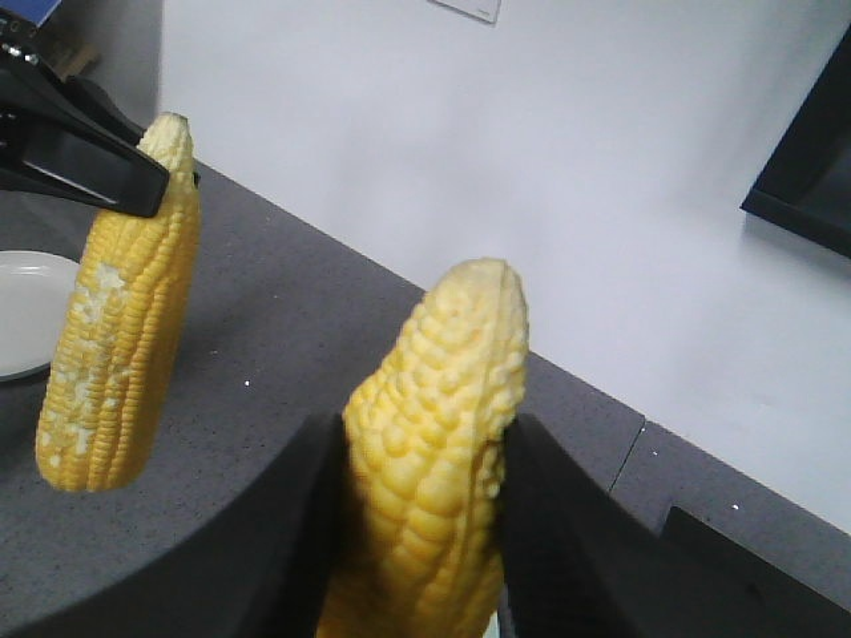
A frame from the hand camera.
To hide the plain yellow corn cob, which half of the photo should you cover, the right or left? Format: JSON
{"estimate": "left"}
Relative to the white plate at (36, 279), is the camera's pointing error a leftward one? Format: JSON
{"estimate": "no"}
